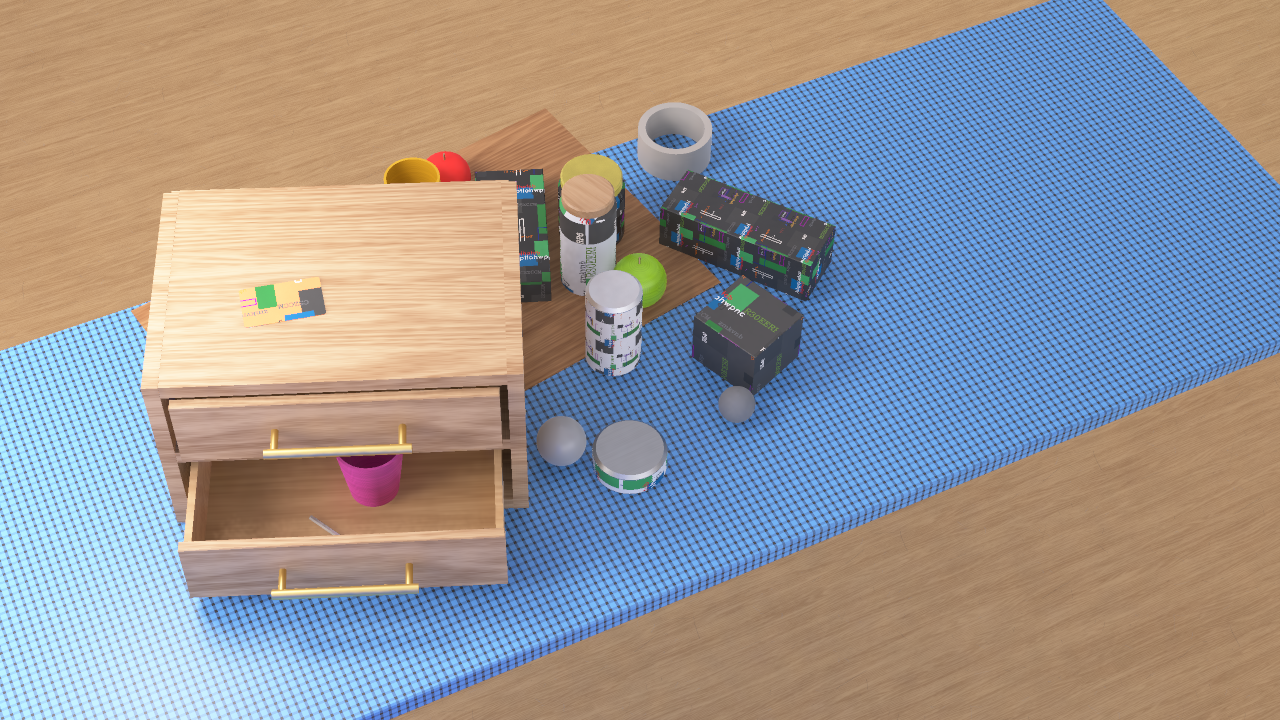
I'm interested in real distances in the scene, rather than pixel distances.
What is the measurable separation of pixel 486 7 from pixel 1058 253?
1.945 meters

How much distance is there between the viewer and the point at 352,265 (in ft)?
7.082

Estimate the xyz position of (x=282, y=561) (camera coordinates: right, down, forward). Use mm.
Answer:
(-374, 211, 2105)

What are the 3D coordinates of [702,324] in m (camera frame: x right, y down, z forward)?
(0.073, -0.041, 2.337)

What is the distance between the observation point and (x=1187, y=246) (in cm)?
252.8

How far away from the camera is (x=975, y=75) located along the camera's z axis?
272.0 cm

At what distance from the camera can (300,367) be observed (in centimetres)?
206.8

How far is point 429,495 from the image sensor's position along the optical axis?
223.6 cm

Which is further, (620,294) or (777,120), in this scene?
(777,120)

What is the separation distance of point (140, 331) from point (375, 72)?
5.633 ft

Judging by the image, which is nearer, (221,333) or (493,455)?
(221,333)

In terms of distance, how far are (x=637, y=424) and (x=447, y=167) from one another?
451 mm

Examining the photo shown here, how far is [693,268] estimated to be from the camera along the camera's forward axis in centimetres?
248.6

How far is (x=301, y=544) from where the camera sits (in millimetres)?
2085

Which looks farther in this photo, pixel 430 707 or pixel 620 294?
pixel 430 707

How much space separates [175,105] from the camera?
12.998 feet

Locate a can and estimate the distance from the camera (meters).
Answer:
[613, 322], 2.294 meters

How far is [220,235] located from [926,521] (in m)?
1.562
